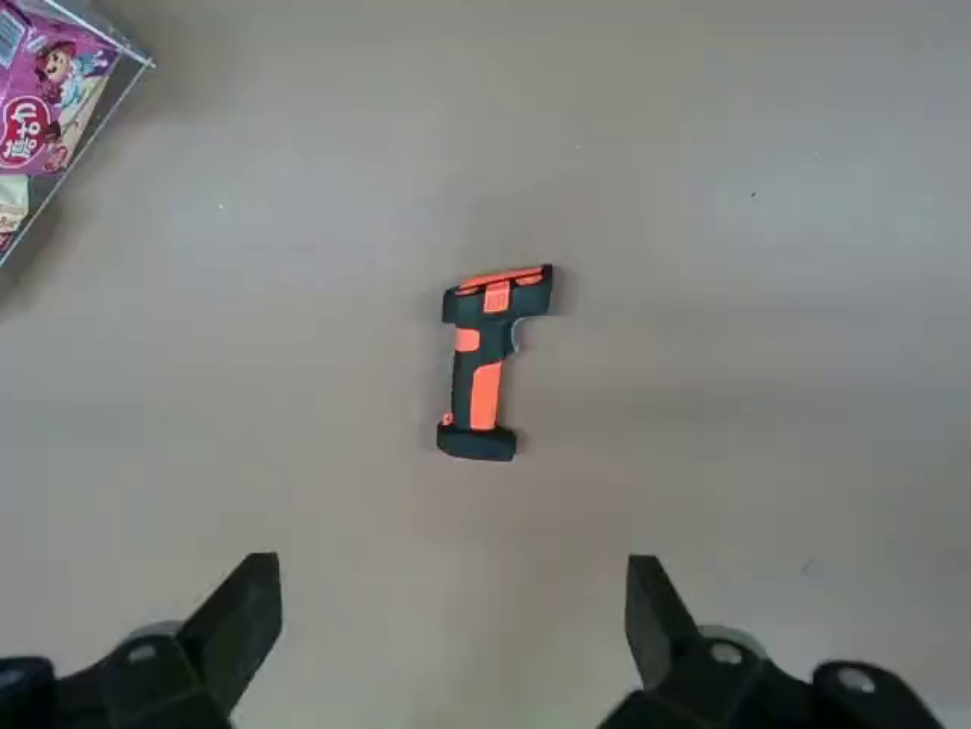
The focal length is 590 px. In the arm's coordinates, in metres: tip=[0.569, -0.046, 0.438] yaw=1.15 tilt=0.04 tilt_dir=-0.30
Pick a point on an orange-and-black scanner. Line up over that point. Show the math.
Orange-and-black scanner: pixel (483, 307)
Spot straight below the gripper: (484, 352)
Gap right in the image ≈ -0.001 m
Gap up in the image ≈ 0.043 m
Image right, in the arm's axes = (cos(yaw), sin(yaw)) = (cos(1.15), sin(1.15)) = (0.408, 0.913)
Image up, in the arm's axes = (-sin(yaw), cos(yaw)) = (-0.913, 0.408)
Move = gap right × image right + gap up × image up = -0.001 × (0.408, 0.913) + 0.043 × (-0.913, 0.408) = (-0.040, 0.017) m
Goal = tip + move = (0.569, -0.046) + (-0.040, 0.017) = (0.529, -0.029) m
Length of the move = √((-0.040)² + 0.017²) = 0.043 m
Lined up before the move (within 0.02 m)? 0.043 ≥ 0.02, so no
